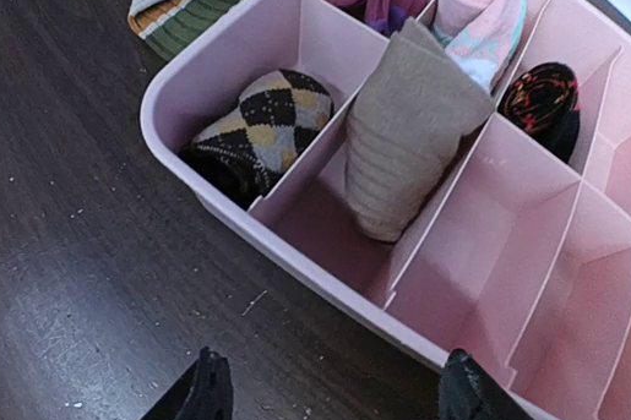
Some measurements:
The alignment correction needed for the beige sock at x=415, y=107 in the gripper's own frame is 1.4in right and 1.3in up.
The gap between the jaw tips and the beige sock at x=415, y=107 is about 4.5in.
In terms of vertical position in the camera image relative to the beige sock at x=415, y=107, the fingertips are further down.
